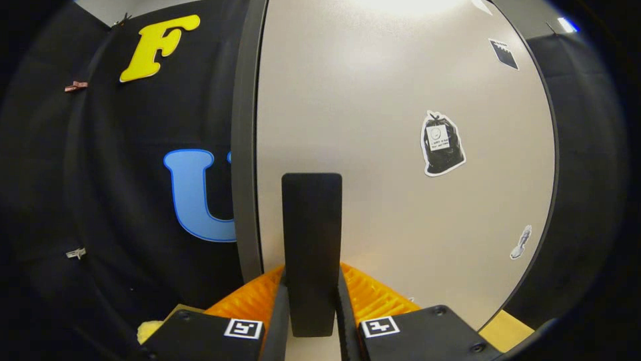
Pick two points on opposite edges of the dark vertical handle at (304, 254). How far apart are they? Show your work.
Actual span ≈ 2.8 cm
Opposite edges: (284, 254), (340, 254)
Span in pixels = 340 − 284 = 56 px
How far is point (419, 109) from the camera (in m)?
0.134
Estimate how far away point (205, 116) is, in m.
0.556
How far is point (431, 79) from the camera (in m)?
0.132
